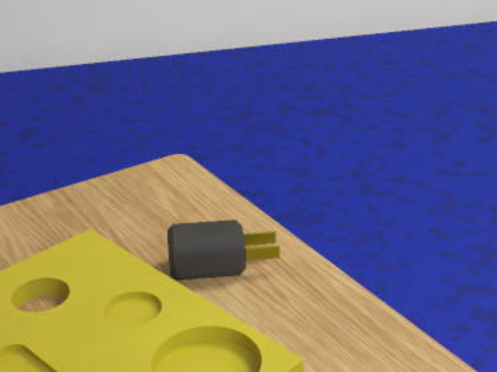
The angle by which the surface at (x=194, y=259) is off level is 87°.
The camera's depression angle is 29°.
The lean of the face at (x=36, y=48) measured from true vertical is 0°.
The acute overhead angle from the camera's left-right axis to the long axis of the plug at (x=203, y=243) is 6°.
